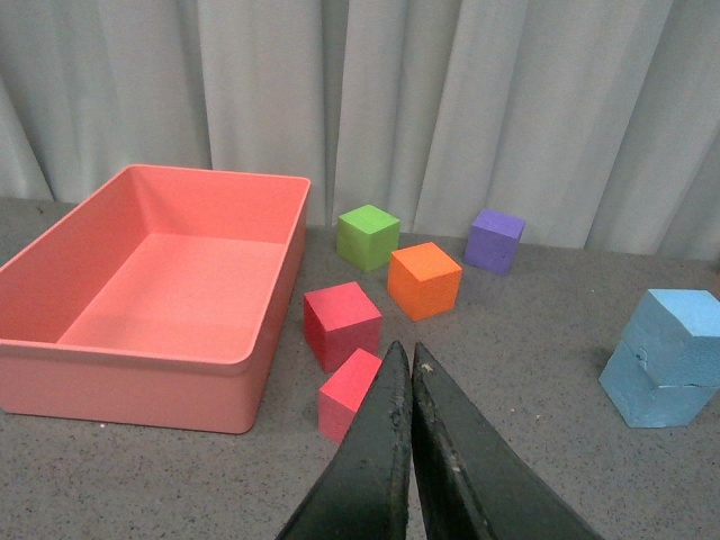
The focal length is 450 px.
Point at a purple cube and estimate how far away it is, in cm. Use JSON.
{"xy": [496, 231], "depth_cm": 59.1}
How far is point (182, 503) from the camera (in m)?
0.337
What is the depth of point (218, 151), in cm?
64.5
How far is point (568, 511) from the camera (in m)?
0.059
